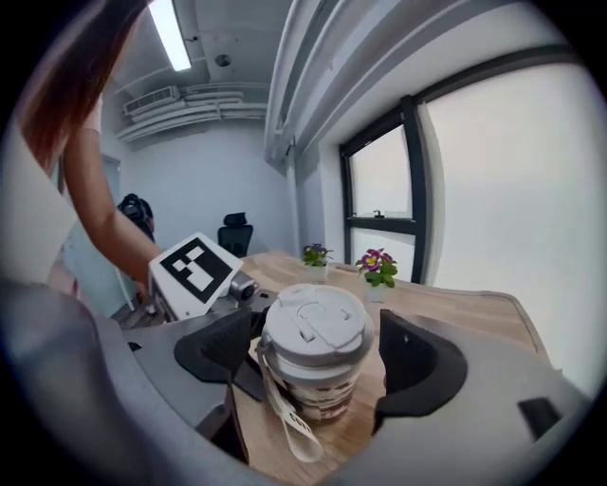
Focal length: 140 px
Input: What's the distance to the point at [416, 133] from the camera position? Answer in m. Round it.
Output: Somewhere near 0.63 m.
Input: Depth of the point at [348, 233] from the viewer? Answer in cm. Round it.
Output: Estimated at 166 cm.
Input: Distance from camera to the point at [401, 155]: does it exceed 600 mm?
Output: yes
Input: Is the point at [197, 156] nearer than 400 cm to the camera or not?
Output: yes
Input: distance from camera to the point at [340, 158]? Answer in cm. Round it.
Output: Somewhere near 151 cm.
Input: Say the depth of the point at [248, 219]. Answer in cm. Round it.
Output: 234 cm.
